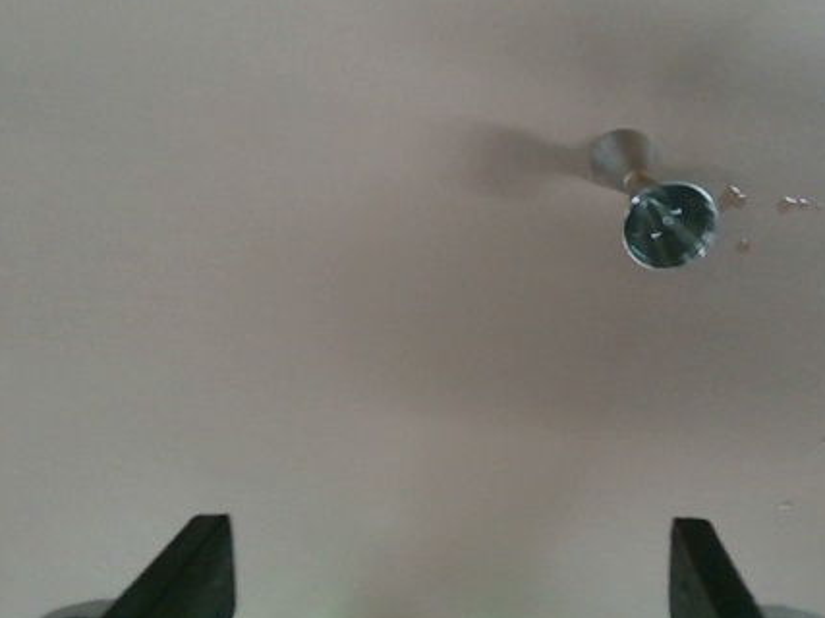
Q: What's the distance to the jigger seen at 669,223 from the camera position, in centimeters? Answer in a sentence.
A: Along the camera's viewing axis, the jigger seen at 669,223 is 36.9 centimetres out.
Q: what's the side-to-side gap from the fingers to the jigger seen at 669,223
Give it in centimeters. Answer in a sentence.
A: For the fingers to line up with the jigger seen at 669,223, the hand should shift 9.4 centimetres to the right.
